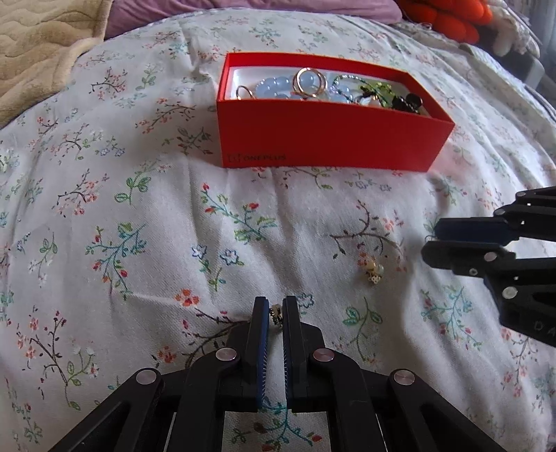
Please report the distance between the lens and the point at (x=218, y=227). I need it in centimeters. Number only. 14.6
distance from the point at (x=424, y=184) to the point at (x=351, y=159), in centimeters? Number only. 6.8
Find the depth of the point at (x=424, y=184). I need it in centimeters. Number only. 18.2
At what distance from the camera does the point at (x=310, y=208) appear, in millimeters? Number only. 161
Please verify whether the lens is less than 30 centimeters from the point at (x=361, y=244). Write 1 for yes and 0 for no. 1
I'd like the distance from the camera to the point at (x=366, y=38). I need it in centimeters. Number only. 32.3
